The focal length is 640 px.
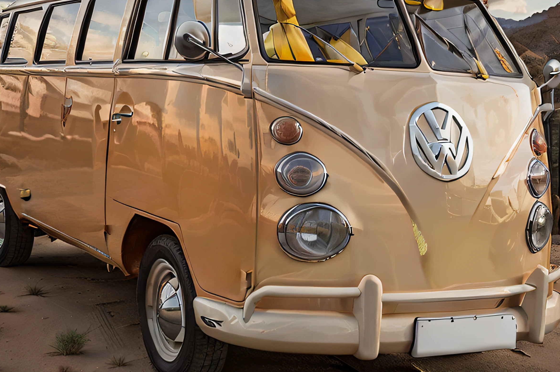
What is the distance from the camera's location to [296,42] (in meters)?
3.54

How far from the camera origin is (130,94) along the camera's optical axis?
4.10m

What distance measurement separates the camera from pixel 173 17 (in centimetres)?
393

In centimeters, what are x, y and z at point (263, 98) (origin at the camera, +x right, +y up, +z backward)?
(-8, 44, -317)

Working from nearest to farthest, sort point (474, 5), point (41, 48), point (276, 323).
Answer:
point (276, 323)
point (474, 5)
point (41, 48)

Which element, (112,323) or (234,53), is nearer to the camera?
(234,53)

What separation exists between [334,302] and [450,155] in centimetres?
96

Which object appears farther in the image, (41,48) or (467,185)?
(41,48)

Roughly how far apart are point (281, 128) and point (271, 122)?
0.07 meters

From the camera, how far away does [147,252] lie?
404 cm

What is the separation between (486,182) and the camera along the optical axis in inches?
134

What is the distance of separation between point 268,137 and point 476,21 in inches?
79.1

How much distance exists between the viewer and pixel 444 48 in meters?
3.92

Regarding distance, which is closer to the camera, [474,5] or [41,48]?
[474,5]

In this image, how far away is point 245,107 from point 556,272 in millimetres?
2019

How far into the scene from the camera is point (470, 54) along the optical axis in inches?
159

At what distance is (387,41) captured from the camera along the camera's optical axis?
3.75m

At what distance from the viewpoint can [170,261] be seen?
379 cm

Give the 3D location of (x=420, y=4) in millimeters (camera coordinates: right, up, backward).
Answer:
(871, 1129, -3941)

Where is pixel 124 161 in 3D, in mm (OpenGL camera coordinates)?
(-1011, 157, -4150)

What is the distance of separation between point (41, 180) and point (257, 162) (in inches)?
119

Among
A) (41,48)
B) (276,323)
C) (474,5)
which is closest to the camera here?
(276,323)

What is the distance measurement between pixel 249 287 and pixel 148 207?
105 cm
